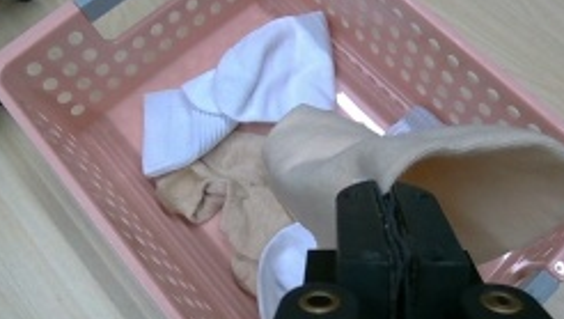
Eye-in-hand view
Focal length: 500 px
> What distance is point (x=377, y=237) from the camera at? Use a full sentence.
The distance between the lens and point (x=377, y=237) is 8.3 cm.
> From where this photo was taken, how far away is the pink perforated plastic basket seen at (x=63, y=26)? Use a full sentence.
The pink perforated plastic basket seen at (x=63, y=26) appears at a camera distance of 30.9 cm.
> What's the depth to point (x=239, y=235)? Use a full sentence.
Looking through the camera, point (x=239, y=235) is about 30.8 cm away.
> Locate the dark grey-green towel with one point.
I can't tell, because I don't see any dark grey-green towel.
